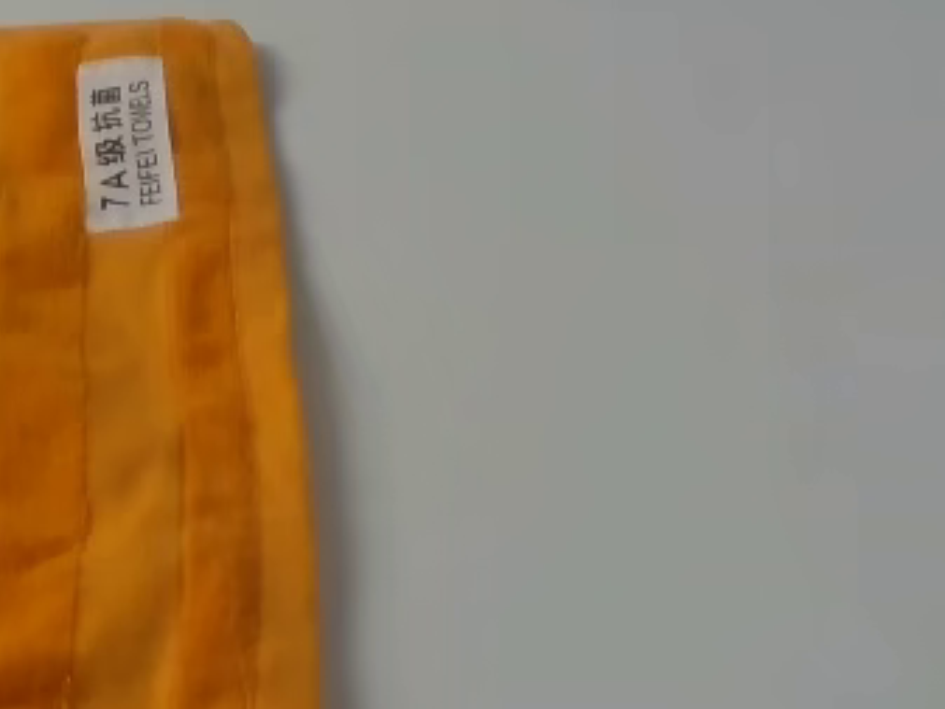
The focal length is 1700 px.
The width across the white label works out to 1.0 inches.
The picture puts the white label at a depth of 21.0 inches.
